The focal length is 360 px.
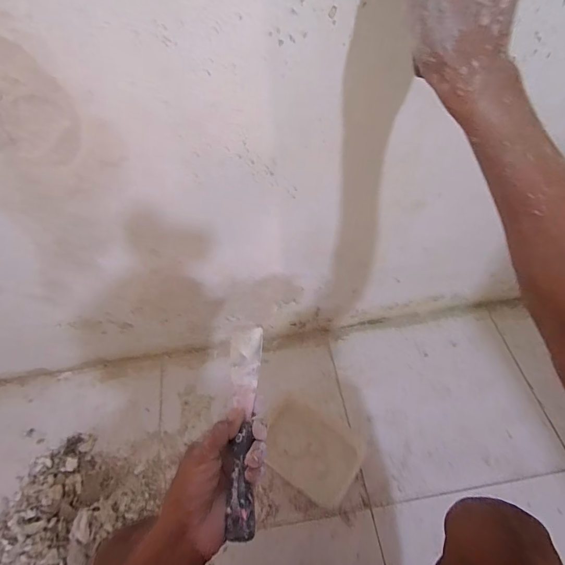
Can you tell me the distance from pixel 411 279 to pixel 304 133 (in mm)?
437

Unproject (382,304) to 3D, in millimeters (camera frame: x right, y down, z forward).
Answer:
(227, 49, 817)

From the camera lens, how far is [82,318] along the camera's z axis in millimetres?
697

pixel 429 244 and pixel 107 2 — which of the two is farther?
pixel 429 244

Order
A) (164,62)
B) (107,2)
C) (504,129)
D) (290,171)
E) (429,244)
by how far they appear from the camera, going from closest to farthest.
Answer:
(504,129) → (107,2) → (164,62) → (290,171) → (429,244)

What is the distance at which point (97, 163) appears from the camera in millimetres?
435

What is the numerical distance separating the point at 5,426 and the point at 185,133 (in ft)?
2.642

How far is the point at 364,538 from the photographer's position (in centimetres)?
65.1

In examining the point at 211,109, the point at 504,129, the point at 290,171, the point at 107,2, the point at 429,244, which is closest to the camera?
the point at 504,129

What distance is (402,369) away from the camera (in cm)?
81.5

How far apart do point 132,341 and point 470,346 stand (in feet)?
2.540

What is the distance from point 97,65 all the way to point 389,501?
31.47 inches

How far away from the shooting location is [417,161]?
491 mm

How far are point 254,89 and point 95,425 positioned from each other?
770 millimetres

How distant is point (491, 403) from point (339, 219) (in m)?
0.539

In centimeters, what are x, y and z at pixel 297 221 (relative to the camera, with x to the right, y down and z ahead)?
(2.3, -9.5, 56.1)

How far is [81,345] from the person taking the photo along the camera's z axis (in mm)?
803

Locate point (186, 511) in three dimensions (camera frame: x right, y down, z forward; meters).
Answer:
(-0.082, 0.195, 0.309)

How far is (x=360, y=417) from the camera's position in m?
0.762

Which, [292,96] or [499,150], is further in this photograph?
[292,96]

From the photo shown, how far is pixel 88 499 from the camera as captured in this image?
70.2cm

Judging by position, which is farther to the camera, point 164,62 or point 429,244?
point 429,244

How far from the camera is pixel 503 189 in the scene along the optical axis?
10.47 inches
